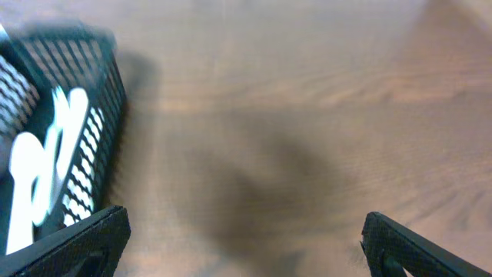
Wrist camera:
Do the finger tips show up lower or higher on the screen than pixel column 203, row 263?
higher

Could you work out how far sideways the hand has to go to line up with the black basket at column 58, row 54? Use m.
left by 0.22 metres

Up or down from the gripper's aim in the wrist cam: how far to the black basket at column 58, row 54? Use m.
up by 0.04 metres

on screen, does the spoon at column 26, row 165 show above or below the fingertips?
above

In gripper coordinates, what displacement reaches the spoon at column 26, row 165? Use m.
left by 0.23 metres, then down by 0.06 metres, then forward by 0.15 metres

